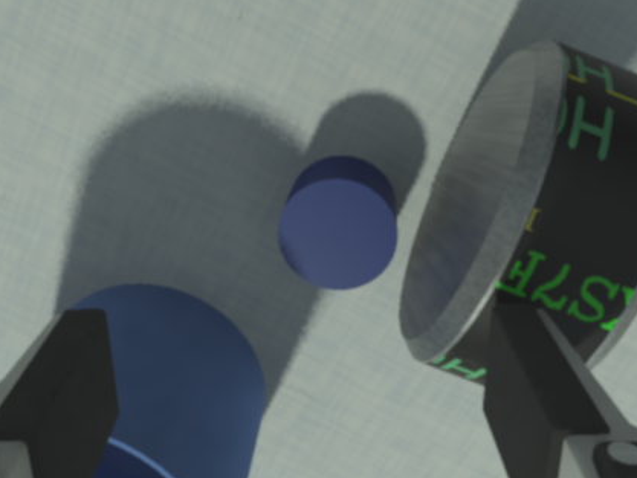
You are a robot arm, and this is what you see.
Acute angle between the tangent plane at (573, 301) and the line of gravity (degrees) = 89
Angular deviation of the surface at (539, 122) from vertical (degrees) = 30
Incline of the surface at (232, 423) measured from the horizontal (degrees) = 89
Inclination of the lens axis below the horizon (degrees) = 66
